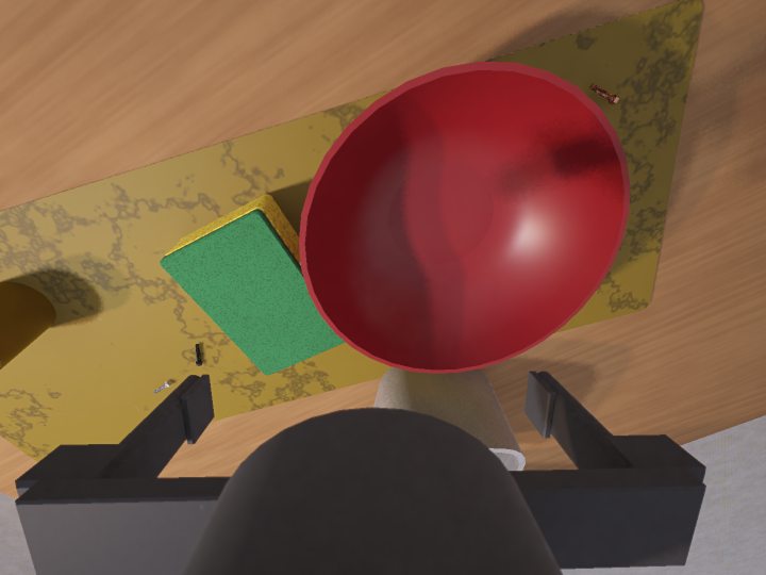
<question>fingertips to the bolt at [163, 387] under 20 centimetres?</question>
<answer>No</answer>
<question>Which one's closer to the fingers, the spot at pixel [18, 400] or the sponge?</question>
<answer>The sponge</answer>
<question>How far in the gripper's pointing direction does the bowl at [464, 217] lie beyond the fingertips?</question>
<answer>12.9 centimetres</answer>
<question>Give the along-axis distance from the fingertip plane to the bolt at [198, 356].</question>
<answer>15.2 centimetres</answer>
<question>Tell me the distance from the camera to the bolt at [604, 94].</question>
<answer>20.5 centimetres</answer>
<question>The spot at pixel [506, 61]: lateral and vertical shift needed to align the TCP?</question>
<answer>Right by 7.6 centimetres, up by 13.9 centimetres</answer>
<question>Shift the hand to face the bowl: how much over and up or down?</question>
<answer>Right by 6.3 centimetres, up by 5.3 centimetres</answer>
